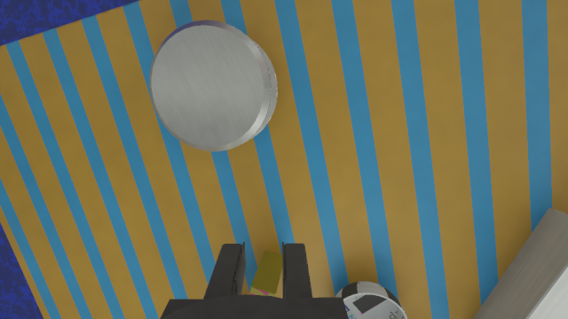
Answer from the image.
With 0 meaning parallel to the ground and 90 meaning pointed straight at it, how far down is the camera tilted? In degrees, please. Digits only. 75
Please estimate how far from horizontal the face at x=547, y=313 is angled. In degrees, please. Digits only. 0
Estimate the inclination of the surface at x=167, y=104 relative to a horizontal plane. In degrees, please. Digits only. 0
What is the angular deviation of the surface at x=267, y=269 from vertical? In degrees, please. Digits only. 0
